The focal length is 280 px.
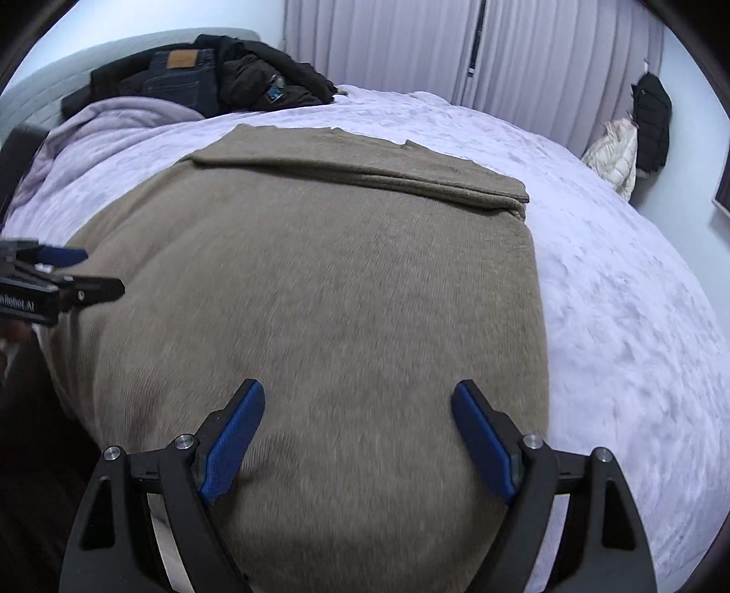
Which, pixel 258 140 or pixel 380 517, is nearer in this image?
pixel 380 517

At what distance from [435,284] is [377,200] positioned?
0.352 ft

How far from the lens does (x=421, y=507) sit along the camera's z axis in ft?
0.256

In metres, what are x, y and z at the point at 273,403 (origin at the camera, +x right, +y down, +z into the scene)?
(-0.033, 0.036, 0.102)

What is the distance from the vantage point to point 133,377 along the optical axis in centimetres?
9.7

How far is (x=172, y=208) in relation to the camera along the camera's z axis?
19.9 cm

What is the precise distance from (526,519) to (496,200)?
24.4cm

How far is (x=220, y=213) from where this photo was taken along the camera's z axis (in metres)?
0.196

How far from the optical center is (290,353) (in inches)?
4.63

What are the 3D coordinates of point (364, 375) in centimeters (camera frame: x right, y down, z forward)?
(0.3, 2.6, 11.2)

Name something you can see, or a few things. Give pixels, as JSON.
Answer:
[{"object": "cream padded coat", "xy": [614, 152]}]

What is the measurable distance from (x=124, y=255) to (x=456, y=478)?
245mm

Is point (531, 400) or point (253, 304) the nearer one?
point (531, 400)

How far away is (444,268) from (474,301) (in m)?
0.030

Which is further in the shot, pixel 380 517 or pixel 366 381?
pixel 366 381

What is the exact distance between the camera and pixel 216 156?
27.3cm

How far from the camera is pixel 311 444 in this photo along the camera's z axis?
9.2 centimetres

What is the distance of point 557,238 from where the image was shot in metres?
0.221
